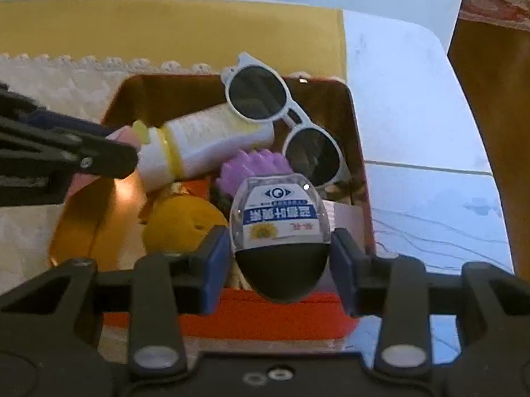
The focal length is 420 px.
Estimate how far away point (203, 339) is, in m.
0.230
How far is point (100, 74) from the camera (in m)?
0.423
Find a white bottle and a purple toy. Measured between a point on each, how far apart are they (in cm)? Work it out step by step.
White bottle: pixel (188, 146), depth: about 28.3 cm
Purple toy: pixel (245, 164), depth: about 26.7 cm
Difference across the image: about 4.2 cm
Depth difference = 28.3 - 26.7 = 1.6 cm
Distance = sqrt(difference across the image^2 + depth difference^2) = sqrt(4.2^2 + 1.6^2) = 4.5 cm
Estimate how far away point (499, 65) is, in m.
1.857
